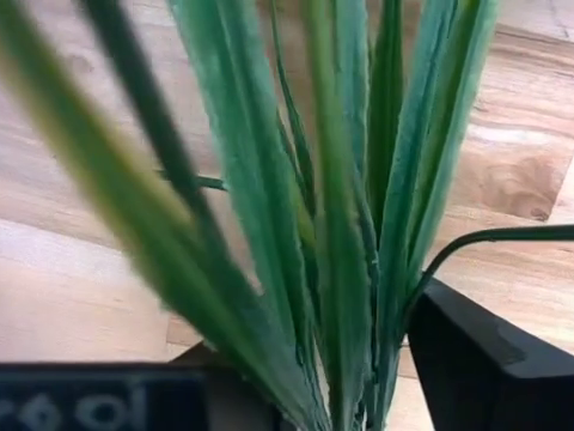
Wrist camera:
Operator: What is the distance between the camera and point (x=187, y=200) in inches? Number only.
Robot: 3.9
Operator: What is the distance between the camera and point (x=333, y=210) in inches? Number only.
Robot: 3.4
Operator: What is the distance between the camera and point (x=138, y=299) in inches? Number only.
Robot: 4.5
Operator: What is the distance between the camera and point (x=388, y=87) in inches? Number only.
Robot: 3.3
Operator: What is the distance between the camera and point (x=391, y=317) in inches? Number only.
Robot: 3.6
